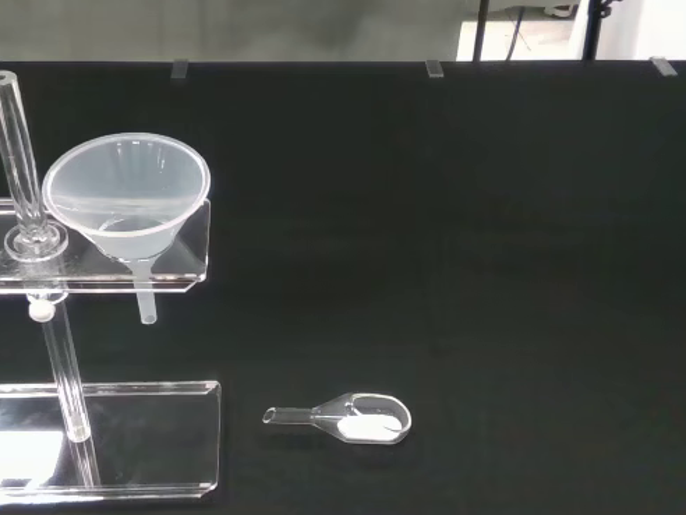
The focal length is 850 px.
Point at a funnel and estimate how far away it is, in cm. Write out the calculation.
Pixel: (128, 190)
Opposite edges: (97, 248), (201, 159)
Size in the image = sqrt((201 - 97)^2 + (248 - 159)^2) = 137 px
True size ≈ 7.7 cm
Depth = focal length * true size / size in the image = 850 * 7.7 / 137 = 47.8 cm
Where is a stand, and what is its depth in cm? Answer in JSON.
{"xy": [63, 441], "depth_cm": 60.3}
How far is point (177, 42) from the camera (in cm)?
142.3
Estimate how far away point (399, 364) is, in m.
0.667
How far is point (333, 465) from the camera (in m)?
0.594
